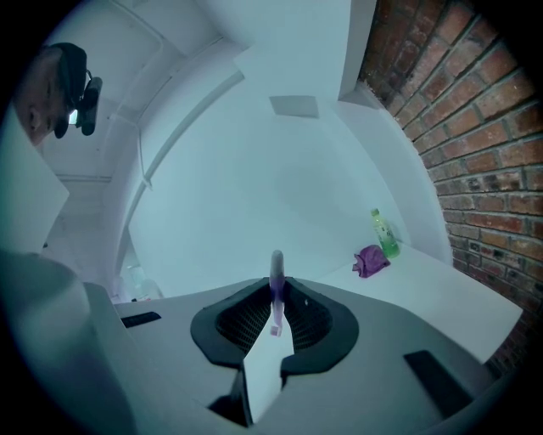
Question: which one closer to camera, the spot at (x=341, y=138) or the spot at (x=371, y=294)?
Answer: The spot at (x=371, y=294) is nearer.

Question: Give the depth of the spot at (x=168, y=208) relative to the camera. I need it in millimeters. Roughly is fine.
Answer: Its depth is about 855 mm.

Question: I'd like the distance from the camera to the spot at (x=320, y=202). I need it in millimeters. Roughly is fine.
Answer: 573 mm, roughly.

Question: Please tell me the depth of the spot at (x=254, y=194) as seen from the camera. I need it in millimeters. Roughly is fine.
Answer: Around 656 mm.

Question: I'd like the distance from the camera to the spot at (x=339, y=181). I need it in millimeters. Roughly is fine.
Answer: I'd estimate 541 mm.

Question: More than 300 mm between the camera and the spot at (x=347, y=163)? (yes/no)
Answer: Yes

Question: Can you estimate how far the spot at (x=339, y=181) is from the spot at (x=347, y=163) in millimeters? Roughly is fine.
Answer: 93 mm or so.

